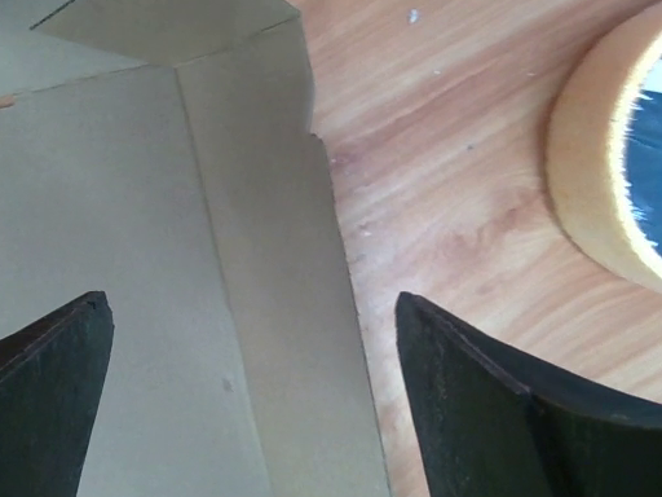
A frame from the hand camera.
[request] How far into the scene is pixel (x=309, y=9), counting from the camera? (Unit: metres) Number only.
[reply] 0.206
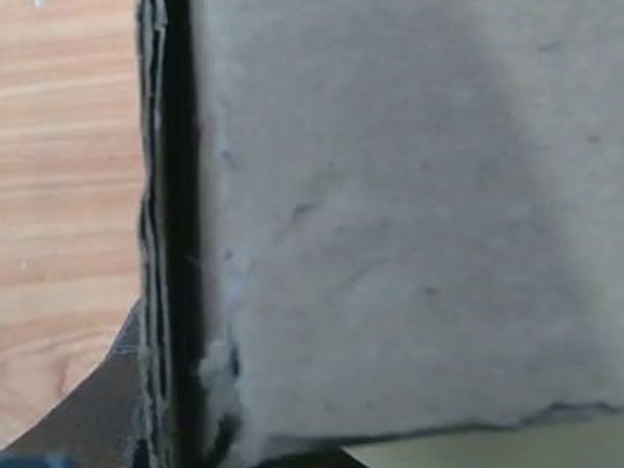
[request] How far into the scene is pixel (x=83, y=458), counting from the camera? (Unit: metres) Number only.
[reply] 0.074
